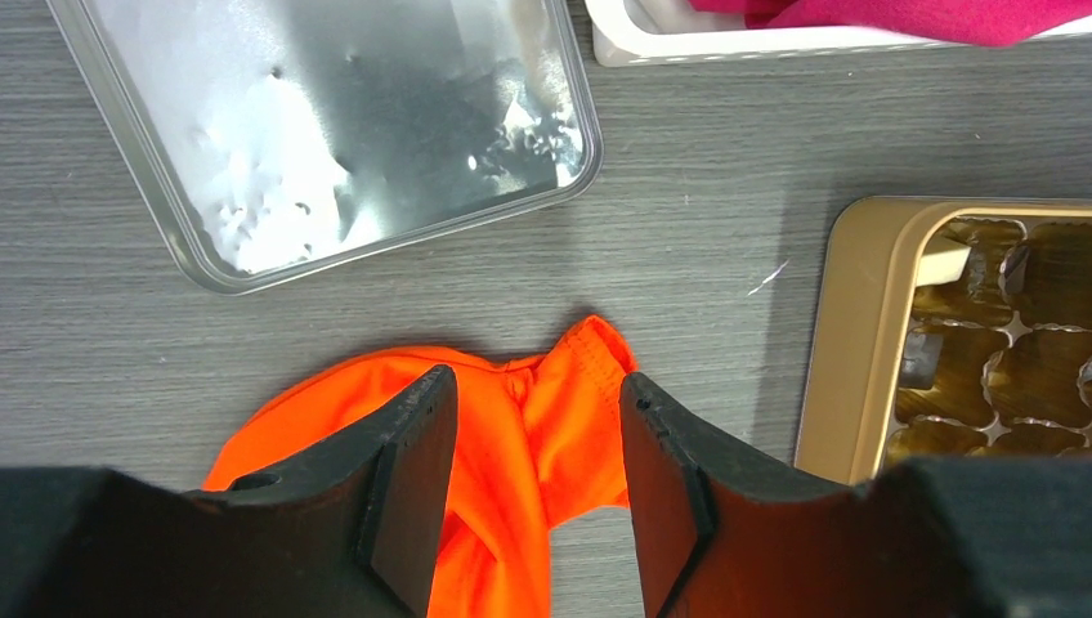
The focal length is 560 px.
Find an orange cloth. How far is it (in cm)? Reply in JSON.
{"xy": [515, 426], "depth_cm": 25.1}
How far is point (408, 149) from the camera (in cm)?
23.6
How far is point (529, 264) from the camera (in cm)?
25.4
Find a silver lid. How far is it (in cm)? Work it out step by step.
Location: (348, 116)
Endpoints: (117, 146), (603, 146)
Size in pixels = 603 − 117 = 486 px
Actual size ≈ 20.1 cm
Depth = focal length × actual size ÷ size in pixels = 560 × 20.1 ÷ 486 = 23.2 cm
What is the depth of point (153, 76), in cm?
22.2
